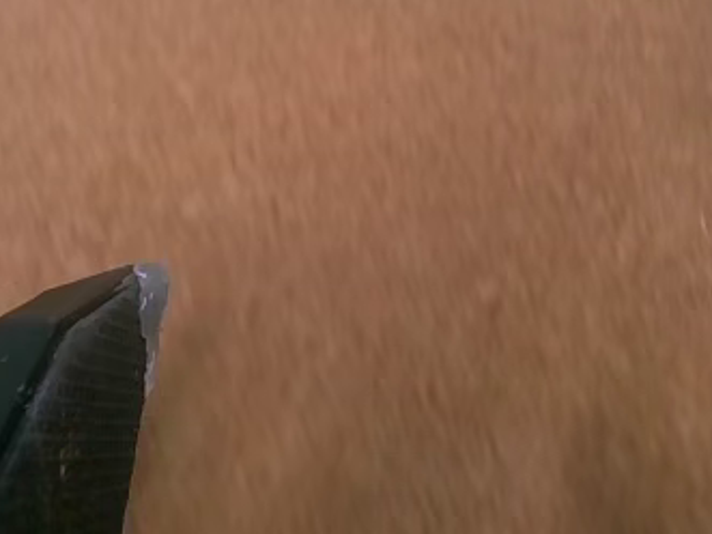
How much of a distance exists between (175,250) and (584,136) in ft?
0.306

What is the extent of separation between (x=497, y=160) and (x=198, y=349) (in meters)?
0.077

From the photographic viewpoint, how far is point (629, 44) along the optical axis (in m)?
0.212

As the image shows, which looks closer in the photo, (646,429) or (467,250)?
(646,429)

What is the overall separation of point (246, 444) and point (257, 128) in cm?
7.8

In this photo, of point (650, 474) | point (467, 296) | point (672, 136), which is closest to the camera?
point (650, 474)

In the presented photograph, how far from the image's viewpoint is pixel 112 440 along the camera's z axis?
87mm

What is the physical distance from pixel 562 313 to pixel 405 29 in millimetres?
93

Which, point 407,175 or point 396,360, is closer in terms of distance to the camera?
point 396,360

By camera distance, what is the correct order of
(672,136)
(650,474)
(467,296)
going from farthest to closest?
(672,136) → (467,296) → (650,474)

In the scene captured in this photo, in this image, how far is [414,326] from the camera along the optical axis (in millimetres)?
157

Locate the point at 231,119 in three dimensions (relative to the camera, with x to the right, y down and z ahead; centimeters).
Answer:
(-2.8, -3.4, 19.3)

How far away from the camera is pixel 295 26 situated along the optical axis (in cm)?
21.6

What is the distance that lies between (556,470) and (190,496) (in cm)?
5.9

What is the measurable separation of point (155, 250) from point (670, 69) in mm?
130

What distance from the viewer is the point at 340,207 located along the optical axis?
0.175m

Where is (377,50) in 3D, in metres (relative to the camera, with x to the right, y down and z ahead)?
(0.005, -0.054, 0.210)

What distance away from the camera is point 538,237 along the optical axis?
0.170 m

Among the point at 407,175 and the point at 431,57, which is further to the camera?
the point at 431,57

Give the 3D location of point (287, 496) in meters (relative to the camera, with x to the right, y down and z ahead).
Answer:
(-0.011, 0.036, 0.137)

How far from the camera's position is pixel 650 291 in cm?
16.1

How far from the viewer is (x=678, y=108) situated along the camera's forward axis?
195mm

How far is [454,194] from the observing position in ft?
0.583
